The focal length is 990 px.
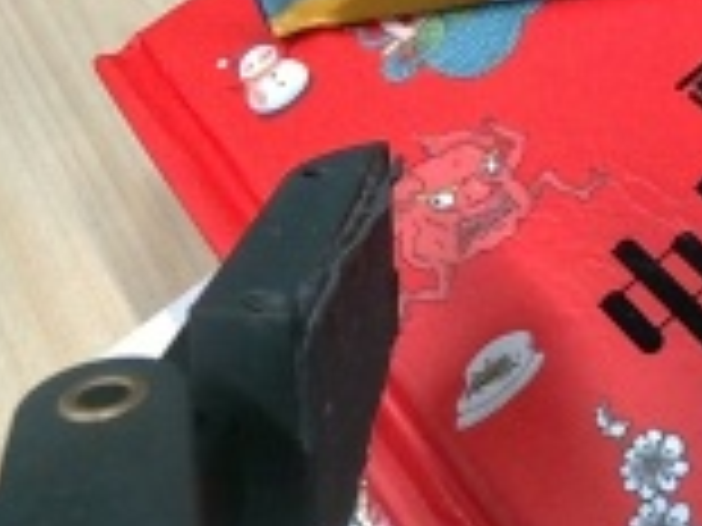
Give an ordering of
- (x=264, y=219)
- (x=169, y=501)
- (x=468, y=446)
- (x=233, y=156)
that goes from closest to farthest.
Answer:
1. (x=169, y=501)
2. (x=264, y=219)
3. (x=468, y=446)
4. (x=233, y=156)

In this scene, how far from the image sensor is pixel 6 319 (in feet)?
0.61

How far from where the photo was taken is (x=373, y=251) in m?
0.09

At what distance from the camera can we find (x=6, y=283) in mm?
189

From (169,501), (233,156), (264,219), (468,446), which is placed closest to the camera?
(169,501)

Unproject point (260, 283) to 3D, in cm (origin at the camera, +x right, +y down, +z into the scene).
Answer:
(-0.6, 0.1, 7.6)

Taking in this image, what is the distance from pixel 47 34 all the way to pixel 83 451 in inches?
6.71

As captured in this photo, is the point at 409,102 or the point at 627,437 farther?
the point at 409,102

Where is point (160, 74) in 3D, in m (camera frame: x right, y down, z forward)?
(-0.028, -0.029, 0.155)

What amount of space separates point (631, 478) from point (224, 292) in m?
0.05

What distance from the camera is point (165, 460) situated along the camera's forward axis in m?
0.07

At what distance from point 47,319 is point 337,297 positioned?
11.5 centimetres

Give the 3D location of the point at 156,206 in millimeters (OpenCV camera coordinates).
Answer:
(-34, -11, 187)

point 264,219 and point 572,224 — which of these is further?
point 572,224

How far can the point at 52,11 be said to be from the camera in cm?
22.3

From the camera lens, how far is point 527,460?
0.11 meters

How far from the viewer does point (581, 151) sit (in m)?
0.12

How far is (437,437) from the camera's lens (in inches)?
4.51

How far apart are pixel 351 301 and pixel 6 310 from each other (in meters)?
0.12

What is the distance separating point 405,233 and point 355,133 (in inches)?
0.67

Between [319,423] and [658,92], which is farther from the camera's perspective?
[658,92]

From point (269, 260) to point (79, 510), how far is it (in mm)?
24

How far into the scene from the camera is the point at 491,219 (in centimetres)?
12.4
